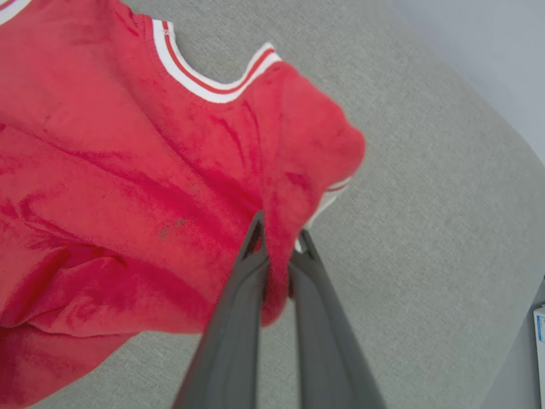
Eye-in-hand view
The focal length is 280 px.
Work out how far the surface at 525,112 is from the camera's viewpoint. Round it. The surface at 525,112 lies at roughly 16 inches from the camera.
i need the depth for the surface at 443,141
Round it. From the viewpoint of this photo, the surface at 443,141 is 11 inches away.
How far is the surface at 81,225 from me, looking through this camera? Round it. From where the picture was taken, the surface at 81,225 is about 7 inches away.
Need depth of the surface at 402,225 from the camera. Round it. From where the picture was taken, the surface at 402,225 is about 10 inches away.
